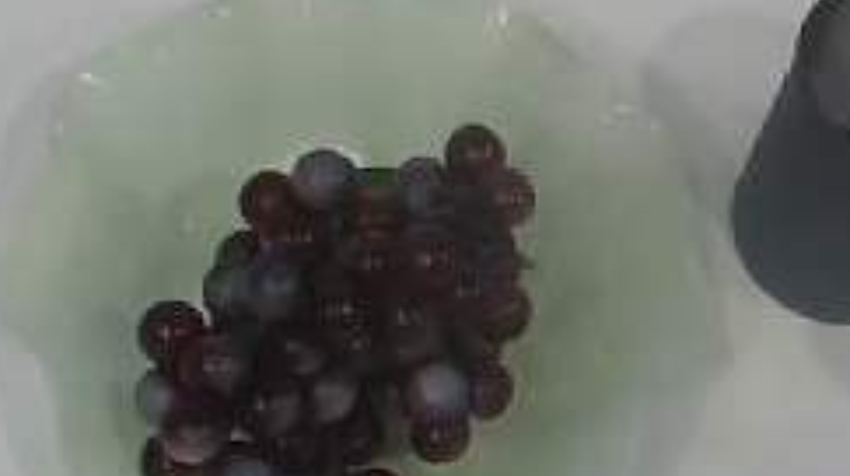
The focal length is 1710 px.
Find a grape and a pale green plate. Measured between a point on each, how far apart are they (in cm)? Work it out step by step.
Grape: pixel (173, 323), depth ≈ 48.8 cm
Pale green plate: pixel (295, 61), depth ≈ 59.0 cm
Offset in the image plane ≈ 9.3 cm
Depth offset = 59.0 - 48.8 = 10.2 cm
Straight-line distance = √(offset in the image plane² + depth offset²) = √(9.3² + 10.2²) = 13.8 cm
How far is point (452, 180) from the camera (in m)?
0.521
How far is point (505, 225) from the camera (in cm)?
51.6
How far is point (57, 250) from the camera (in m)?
0.535
